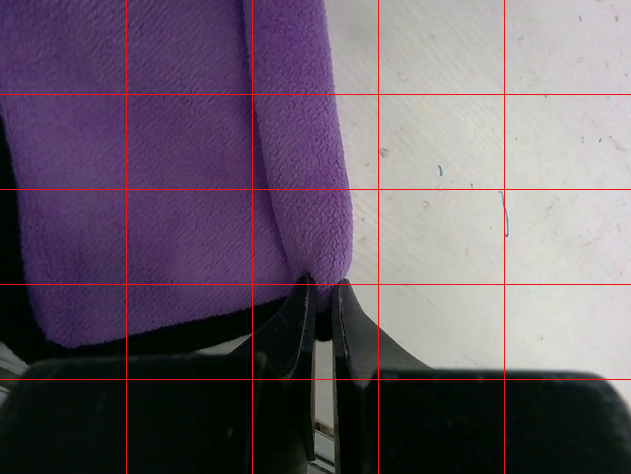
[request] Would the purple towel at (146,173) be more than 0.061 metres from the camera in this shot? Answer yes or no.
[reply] Yes.
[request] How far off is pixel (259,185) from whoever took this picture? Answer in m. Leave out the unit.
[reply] 0.155
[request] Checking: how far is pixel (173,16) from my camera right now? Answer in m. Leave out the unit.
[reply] 0.145
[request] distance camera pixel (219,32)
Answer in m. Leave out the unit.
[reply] 0.149
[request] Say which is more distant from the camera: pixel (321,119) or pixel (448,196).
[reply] pixel (448,196)
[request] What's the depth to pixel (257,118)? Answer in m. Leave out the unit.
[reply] 0.147
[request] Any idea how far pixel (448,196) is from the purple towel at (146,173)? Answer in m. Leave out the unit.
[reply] 0.134
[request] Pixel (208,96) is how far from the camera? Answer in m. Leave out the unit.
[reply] 0.151
